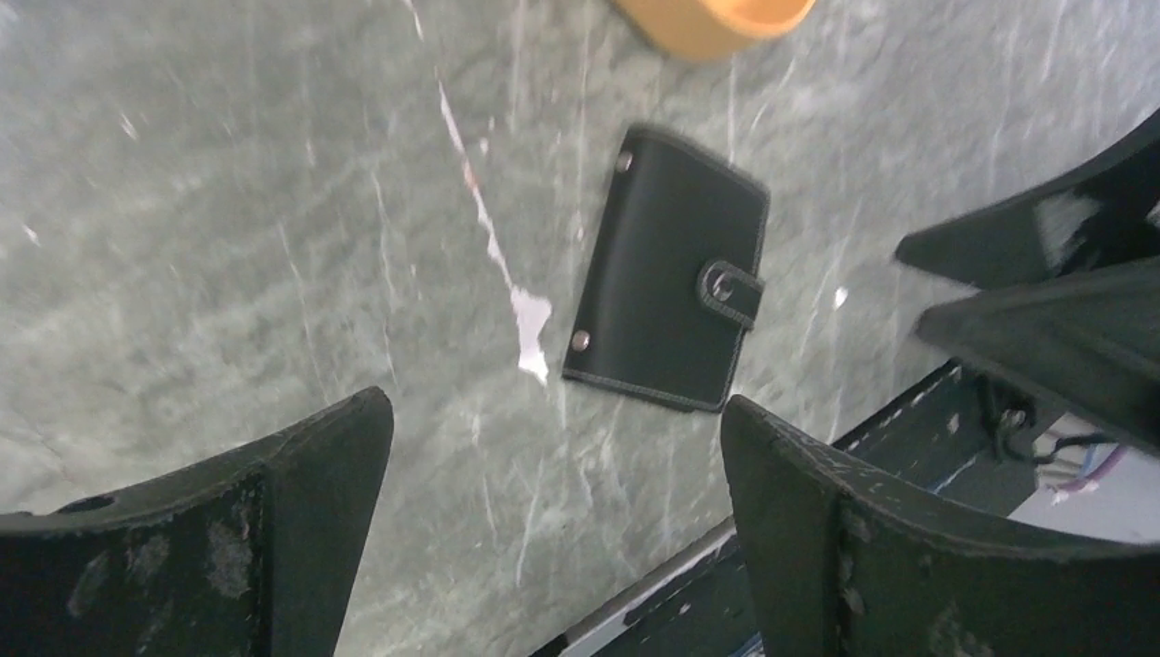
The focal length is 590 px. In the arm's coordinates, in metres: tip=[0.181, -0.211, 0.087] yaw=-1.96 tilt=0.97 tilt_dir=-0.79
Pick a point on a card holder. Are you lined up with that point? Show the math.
Card holder: pixel (670, 300)
Where the gripper would land if lowered straight down: (458, 374)
Gap right in the picture ≈ 0.081 m
Gap up in the picture ≈ 0.029 m
Picture right, in the arm's axes = (cos(yaw), sin(yaw)) = (cos(-1.96), sin(-1.96)) = (-0.379, -0.925)
Picture up, in the arm's axes = (-sin(yaw), cos(yaw)) = (0.925, -0.379)
Move = gap right × picture right + gap up × picture up = 0.081 × (-0.379, -0.925) + 0.029 × (0.925, -0.379) = (-0.004, -0.086) m
Target = tip + move = (0.181, -0.211) + (-0.004, -0.086) = (0.177, -0.297) m
Length of the move = √((-0.004)² + (-0.086)²) = 0.086 m
Lined up (within 0.02 m)? 0.086 ≥ 0.02, so no
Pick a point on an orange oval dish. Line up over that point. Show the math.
Orange oval dish: pixel (702, 28)
Where the gripper would land if lowered straight down: (458, 374)
Gap right in the picture ≈ 0.079 m
Gap up in the picture ≈ 0.130 m
Picture right, in the arm's axes = (cos(yaw), sin(yaw)) = (cos(-1.96), sin(-1.96)) = (-0.379, -0.925)
Picture up, in the arm's axes = (-sin(yaw), cos(yaw)) = (0.925, -0.379)
Move = gap right × picture right + gap up × picture up = 0.079 × (-0.379, -0.925) + 0.130 × (0.925, -0.379) = (0.090, -0.122) m
Target = tip + move = (0.181, -0.211) + (0.090, -0.122) = (0.271, -0.333) m
Length of the move = √(0.090² + (-0.122)²) = 0.152 m
Lined up to begin with (within 0.02 m)? 0.152 ≥ 0.02, so no
